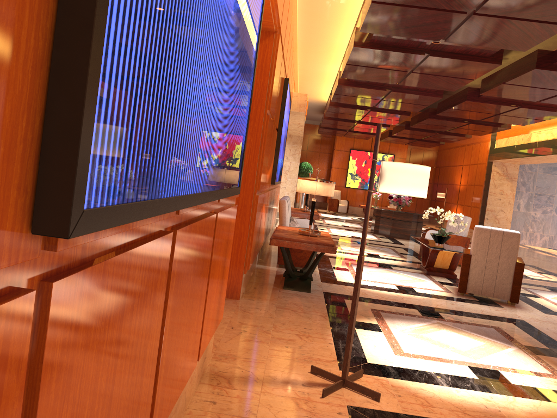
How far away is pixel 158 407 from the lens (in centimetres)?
165

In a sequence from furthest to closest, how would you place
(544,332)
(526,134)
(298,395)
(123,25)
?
(526,134)
(544,332)
(298,395)
(123,25)

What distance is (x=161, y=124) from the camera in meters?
1.09

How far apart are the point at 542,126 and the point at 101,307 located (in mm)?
14851

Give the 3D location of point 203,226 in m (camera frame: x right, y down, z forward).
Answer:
(-0.32, 0.15, 2.03)

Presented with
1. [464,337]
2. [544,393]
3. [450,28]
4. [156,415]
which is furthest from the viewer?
[450,28]

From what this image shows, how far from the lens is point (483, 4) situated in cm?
499

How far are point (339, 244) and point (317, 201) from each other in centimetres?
1388

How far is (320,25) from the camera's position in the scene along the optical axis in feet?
29.9

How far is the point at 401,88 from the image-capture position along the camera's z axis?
9917 mm

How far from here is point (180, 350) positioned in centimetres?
191

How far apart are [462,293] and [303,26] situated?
5744 mm

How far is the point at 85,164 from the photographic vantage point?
715mm

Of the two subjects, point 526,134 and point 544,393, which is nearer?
point 544,393

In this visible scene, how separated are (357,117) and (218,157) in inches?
509

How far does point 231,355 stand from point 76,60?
9.61 feet

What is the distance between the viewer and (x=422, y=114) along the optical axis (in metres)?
13.5

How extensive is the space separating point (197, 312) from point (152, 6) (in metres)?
1.55

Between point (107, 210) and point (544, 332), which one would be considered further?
point (544, 332)

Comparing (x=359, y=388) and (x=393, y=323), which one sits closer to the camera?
(x=359, y=388)

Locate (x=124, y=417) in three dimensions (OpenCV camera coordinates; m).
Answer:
(-0.41, 0.60, 1.28)

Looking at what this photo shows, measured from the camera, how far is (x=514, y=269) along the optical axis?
6.14 metres

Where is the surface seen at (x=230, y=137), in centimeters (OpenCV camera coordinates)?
(-21, -23, 211)
